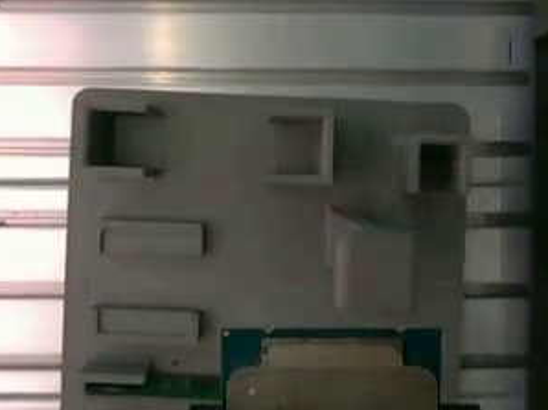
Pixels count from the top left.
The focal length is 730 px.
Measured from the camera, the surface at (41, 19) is 40.0 cm away.
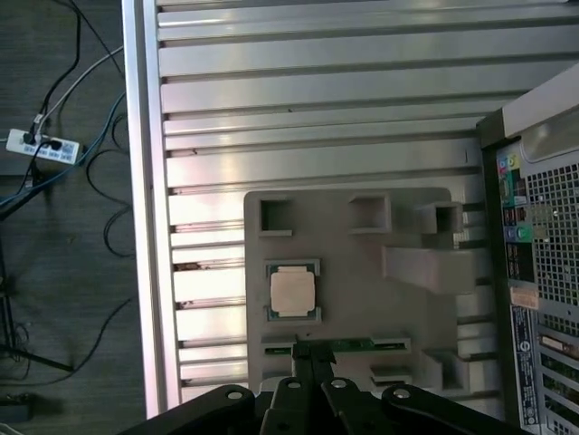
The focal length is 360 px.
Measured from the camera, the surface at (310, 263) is 35.8 cm away.
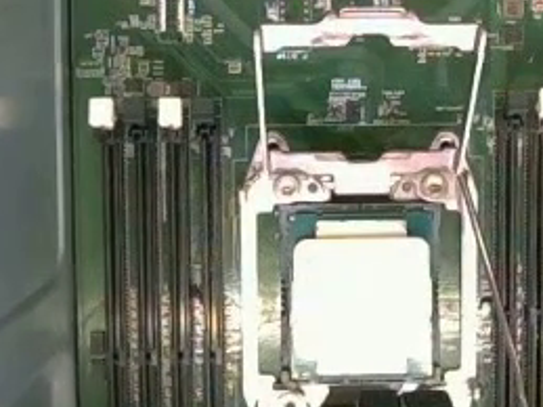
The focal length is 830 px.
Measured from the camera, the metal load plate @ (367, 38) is 26.4 cm away.
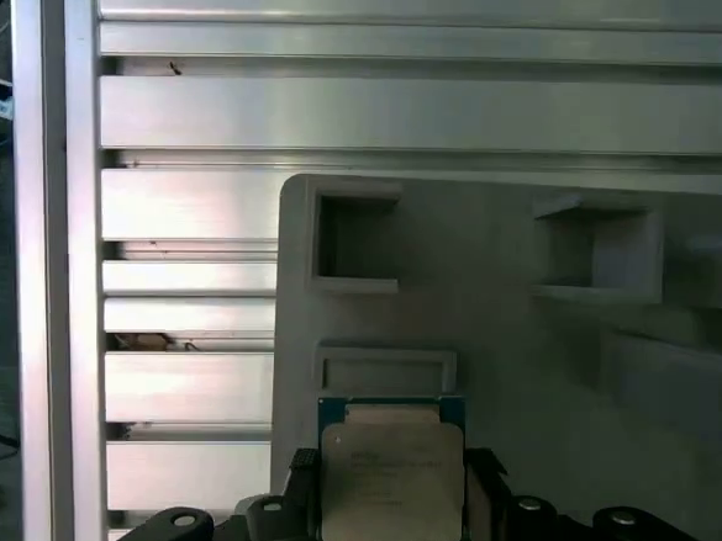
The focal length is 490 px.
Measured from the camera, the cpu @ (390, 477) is 14.0 cm away.
